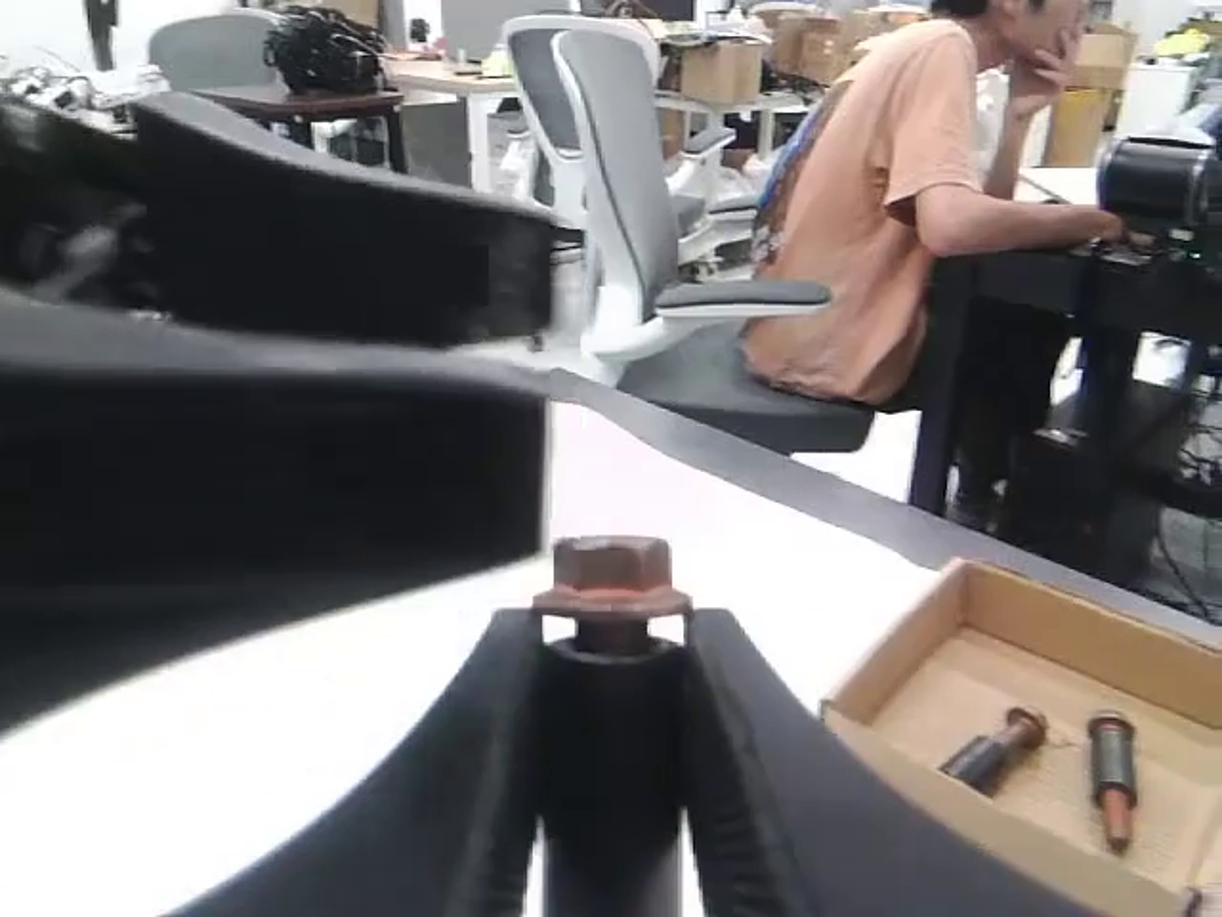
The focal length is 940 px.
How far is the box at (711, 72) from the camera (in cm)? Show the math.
True size ≈ 28.0 cm
Edge pixels: (680, 72), (760, 72)
Size in the image = 760 − 680 = 80 px
Depth = focal length × true size ÷ size in the image = 940 × 28.0 ÷ 80 = 329.0 cm
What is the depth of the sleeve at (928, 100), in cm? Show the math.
True size ≈ 18.1 cm
Edge pixels: (926, 47), (932, 186)
Size in the image = √((932 − 926)² + (186 − 47)²) = 139 px
Depth = focal length × true size ÷ size in the image = 940 × 18.1 ÷ 139 = 122.4 cm
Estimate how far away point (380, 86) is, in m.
2.04
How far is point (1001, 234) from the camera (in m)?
1.25
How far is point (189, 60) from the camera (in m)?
2.36
